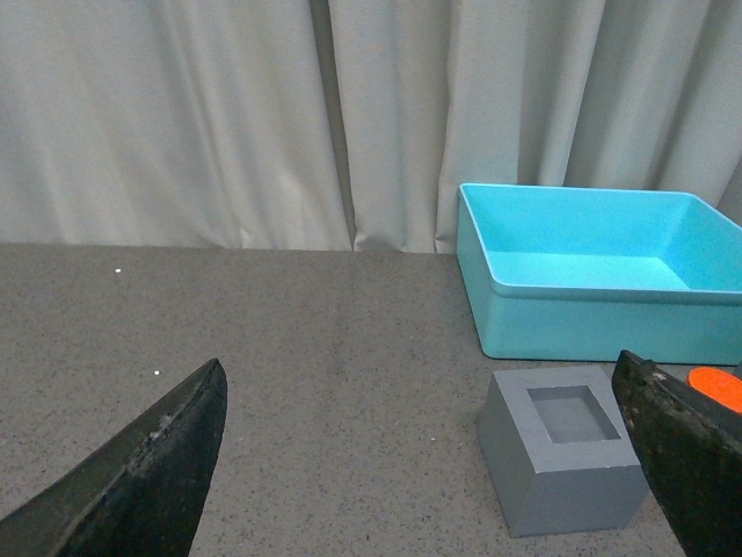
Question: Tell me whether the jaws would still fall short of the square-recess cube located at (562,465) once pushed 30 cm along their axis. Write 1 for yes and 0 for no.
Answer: 0

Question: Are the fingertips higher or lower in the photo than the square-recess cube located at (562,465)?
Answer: higher

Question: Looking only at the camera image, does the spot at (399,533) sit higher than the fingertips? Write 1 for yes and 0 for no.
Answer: 0

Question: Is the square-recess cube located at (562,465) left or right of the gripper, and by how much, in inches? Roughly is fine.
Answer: right by 4 in

